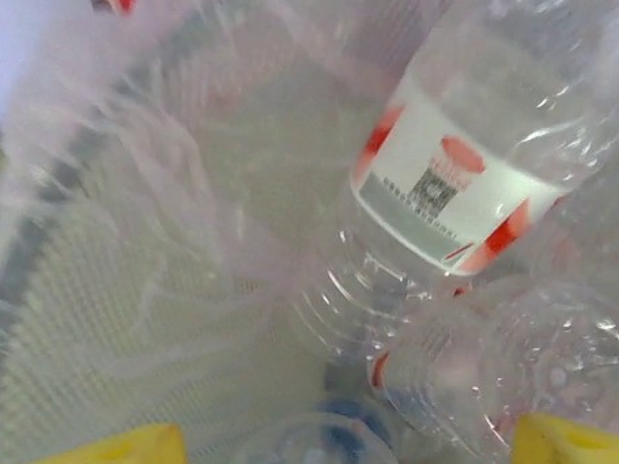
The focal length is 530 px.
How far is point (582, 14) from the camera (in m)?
0.132
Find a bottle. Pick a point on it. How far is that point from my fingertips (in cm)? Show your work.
Where the fingertips would meet: pixel (348, 445), depth ≈ 9.3 cm
Bottle: pixel (512, 106), depth ≈ 13.8 cm
Ahead = object depth − fingertip depth = 13.8 − 9.3 = 4.5 cm
Right of the fingertips ≈ 4.3 cm
Down from the fingertips ≈ -7.1 cm
Distance = √(ahead² + right² + down²) = √(4.5² + 4.3² + (-7.1)²) = 9.4 cm
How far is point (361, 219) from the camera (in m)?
0.182
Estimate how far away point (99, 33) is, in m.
0.144
